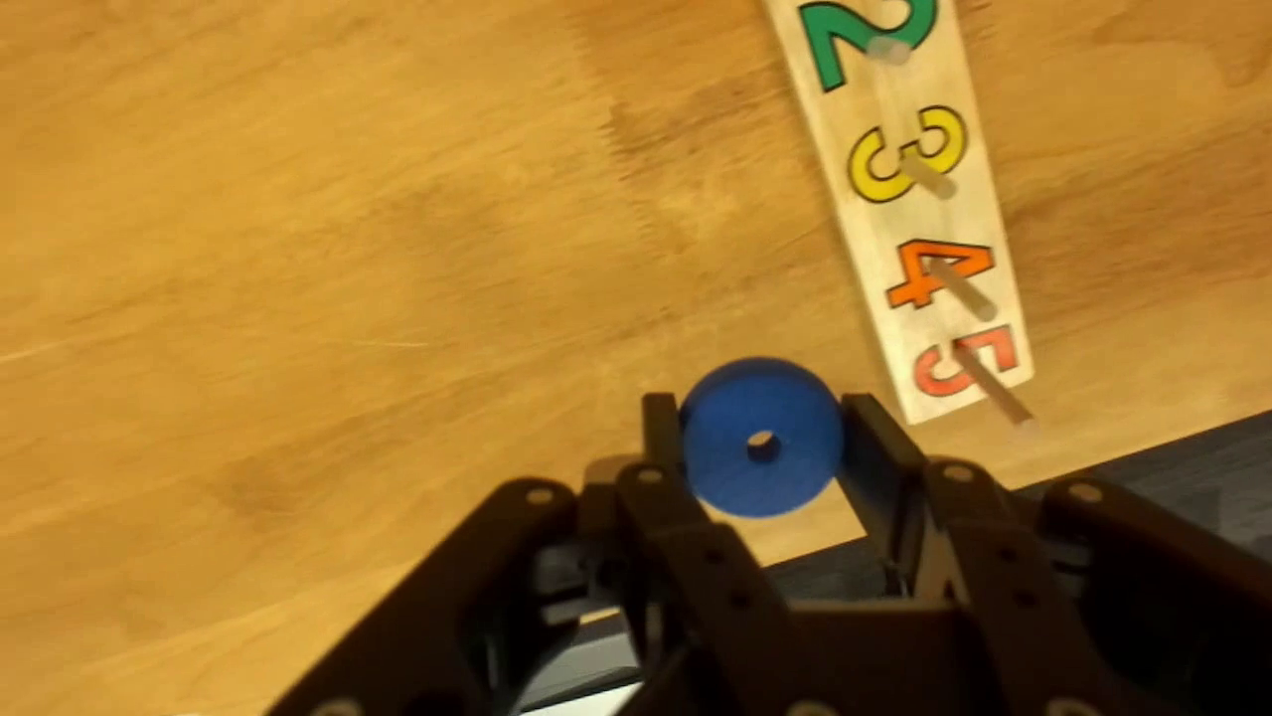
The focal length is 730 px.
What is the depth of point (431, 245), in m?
0.27
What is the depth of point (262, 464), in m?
0.30
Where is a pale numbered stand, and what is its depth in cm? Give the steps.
Location: (920, 225)
Edge pixels: (835, 214), (989, 163)
Apparent size = √((989 − 835)² + (214 − 163)²) = 162 px
True size ≈ 5.4 cm
Depth = focal length × true size ÷ apparent size = 730 × 5.4 ÷ 162 = 24.3 cm
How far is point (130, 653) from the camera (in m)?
0.35
